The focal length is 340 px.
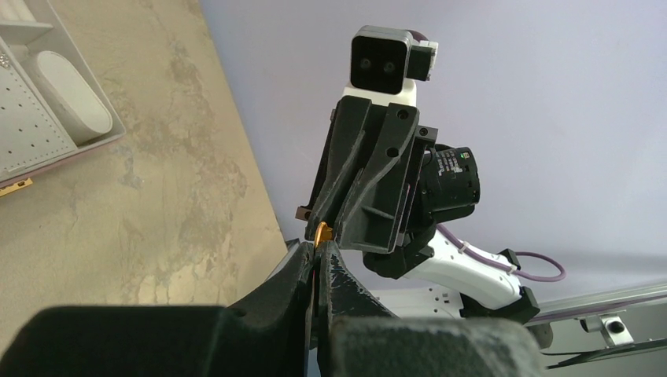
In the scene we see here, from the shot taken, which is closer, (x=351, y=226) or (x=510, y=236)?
(x=351, y=226)

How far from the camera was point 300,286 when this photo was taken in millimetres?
93

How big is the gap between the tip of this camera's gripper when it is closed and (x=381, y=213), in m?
0.08

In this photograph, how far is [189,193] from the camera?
51.0 centimetres

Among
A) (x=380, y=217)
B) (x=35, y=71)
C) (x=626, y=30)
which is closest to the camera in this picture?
(x=380, y=217)

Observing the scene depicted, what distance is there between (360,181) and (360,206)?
0.059 ft

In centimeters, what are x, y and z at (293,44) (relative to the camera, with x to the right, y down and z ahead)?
(-9.8, -32.4, 73.9)

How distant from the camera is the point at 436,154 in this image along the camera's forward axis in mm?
311

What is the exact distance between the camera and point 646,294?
2.278 feet

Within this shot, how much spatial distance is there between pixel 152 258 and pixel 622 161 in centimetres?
84.2

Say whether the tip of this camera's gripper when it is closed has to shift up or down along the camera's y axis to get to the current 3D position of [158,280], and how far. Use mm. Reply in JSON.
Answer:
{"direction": "down", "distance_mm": 83}

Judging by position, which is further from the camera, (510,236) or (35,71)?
(510,236)

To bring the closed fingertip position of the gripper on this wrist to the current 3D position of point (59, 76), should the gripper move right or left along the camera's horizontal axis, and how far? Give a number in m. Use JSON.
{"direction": "left", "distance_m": 0.214}

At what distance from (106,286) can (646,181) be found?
35.99 inches

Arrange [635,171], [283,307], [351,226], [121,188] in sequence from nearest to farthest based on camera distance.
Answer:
[283,307] < [351,226] < [121,188] < [635,171]

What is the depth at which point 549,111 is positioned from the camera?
0.67m

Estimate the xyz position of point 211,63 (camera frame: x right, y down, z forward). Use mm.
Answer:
(-257, -261, 682)

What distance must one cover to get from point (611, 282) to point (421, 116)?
0.54 m

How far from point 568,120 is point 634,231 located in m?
0.27

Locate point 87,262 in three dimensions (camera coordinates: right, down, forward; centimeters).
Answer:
(-25.0, 7.1, 33.3)

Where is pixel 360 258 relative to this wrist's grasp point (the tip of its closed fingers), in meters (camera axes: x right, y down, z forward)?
(0.061, 0.138, 0.673)

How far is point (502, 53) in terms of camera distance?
0.66 meters

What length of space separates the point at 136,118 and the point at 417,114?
0.39 metres

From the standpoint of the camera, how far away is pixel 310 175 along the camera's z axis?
2.629 ft

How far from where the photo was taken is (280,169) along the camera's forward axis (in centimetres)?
81.1

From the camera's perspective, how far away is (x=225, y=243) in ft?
1.84
